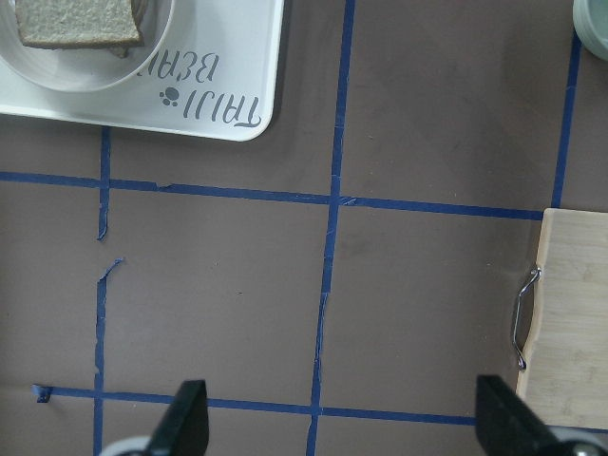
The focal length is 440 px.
Figure out if the end effector must move up or down in its own image frame to point at the bread at pixel (51, 24).
(a) down (b) up
b
tcp to the bread at pixel (51, 24) along the approach axis, how far
(a) 5.6 inches (b) 20.8 inches (c) 10.8 inches (d) 2.9 inches
c
Determine the left-right offset of the bread at pixel (51, 24) from the fingertips.
(a) right: 9.8 inches (b) left: 9.8 inches
b
